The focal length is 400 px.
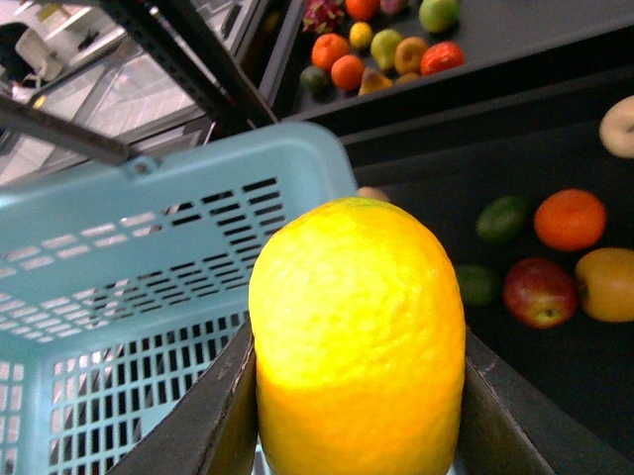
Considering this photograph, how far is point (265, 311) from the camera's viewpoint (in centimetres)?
7.9

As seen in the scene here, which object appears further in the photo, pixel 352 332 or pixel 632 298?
pixel 632 298

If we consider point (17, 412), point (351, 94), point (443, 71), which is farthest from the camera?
point (351, 94)

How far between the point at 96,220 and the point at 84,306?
0.132 meters

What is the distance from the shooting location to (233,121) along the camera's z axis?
0.815 meters

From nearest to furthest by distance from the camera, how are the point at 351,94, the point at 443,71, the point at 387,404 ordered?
the point at 387,404 < the point at 443,71 < the point at 351,94

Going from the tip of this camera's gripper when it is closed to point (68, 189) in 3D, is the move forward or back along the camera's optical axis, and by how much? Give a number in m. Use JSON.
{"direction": "forward", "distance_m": 0.151}

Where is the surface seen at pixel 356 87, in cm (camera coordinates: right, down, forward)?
(9.6, -38.0, 96.4)

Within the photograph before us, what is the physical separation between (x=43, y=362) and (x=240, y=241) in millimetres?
262

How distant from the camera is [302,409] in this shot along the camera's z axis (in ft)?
0.238

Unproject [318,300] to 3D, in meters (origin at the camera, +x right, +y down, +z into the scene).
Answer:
(0.000, 0.011, 0.073)

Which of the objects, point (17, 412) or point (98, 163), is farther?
point (17, 412)

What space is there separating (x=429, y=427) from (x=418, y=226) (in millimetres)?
40

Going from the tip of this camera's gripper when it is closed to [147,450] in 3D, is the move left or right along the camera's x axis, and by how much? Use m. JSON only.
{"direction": "left", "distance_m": 0.033}

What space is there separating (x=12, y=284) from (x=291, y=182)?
24.1 centimetres

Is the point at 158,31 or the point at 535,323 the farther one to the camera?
the point at 158,31

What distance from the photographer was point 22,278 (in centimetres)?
31.0

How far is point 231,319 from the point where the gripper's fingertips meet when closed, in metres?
0.328

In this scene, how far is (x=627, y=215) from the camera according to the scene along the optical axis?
20.68 inches

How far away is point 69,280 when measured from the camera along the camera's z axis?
32.5 cm

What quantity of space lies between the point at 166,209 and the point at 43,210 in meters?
0.077

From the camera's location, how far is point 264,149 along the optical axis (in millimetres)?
261

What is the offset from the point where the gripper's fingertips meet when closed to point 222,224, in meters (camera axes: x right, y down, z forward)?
(-0.085, -0.037, 0.221)

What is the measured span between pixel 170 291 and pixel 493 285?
0.407m

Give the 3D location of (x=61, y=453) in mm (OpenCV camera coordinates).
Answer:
(-237, 197, 364)

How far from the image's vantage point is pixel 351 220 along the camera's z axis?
8.0cm

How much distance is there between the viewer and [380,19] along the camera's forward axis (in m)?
1.103
